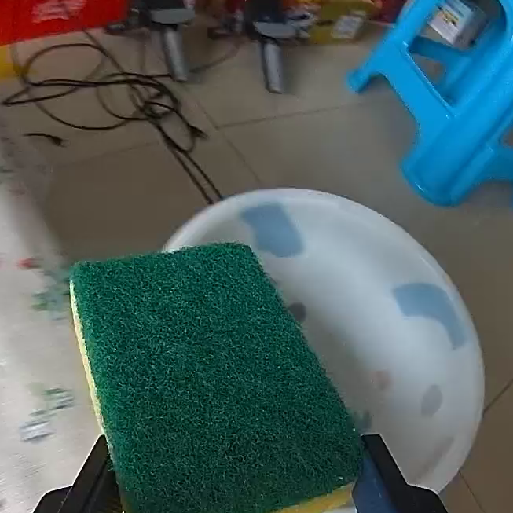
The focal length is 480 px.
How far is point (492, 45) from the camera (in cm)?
82.8
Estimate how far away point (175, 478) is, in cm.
10.1
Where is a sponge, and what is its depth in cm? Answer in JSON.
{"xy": [233, 439], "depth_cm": 10.9}
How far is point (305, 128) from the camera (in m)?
0.816
